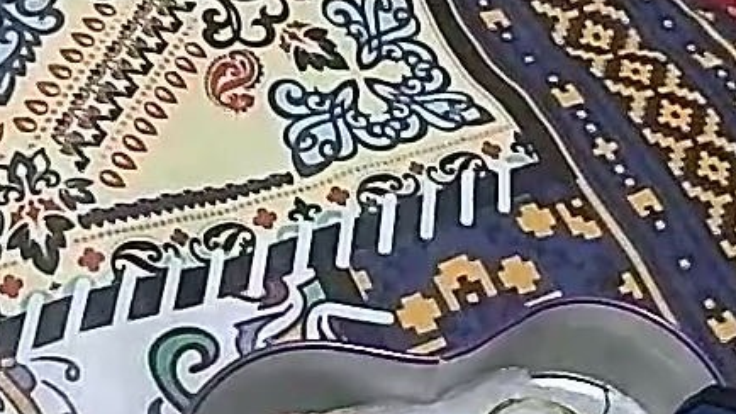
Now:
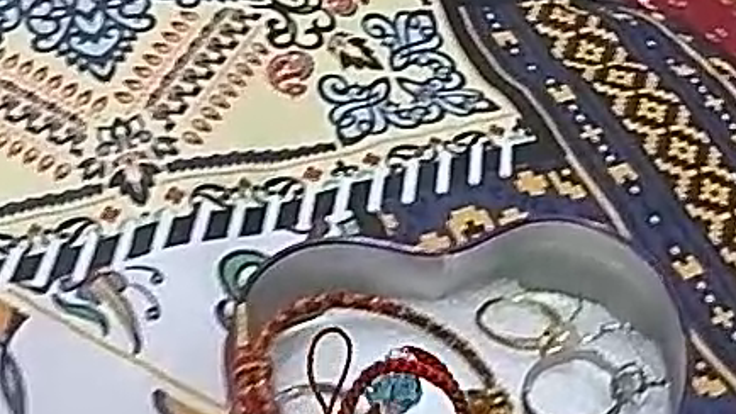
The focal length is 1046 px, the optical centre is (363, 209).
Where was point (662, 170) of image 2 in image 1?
[691, 197]
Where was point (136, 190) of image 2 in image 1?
[42, 253]
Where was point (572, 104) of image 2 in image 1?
[580, 109]
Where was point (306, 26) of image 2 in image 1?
[252, 16]
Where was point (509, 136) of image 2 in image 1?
[506, 157]
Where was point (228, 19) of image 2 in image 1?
[154, 12]
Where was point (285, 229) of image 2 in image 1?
[233, 297]
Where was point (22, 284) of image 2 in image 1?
out of view
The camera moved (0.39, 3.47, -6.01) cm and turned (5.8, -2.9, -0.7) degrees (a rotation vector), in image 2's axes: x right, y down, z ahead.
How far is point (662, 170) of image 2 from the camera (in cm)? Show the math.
Same point in image 1: (691, 197)
Lens distortion: too large to triangulate
Depth by eye ≈ 30.3 cm
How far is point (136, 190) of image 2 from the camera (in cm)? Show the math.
Same point in image 1: (42, 253)
Lens distortion: too large to triangulate
Depth by eye ≈ 27.0 cm
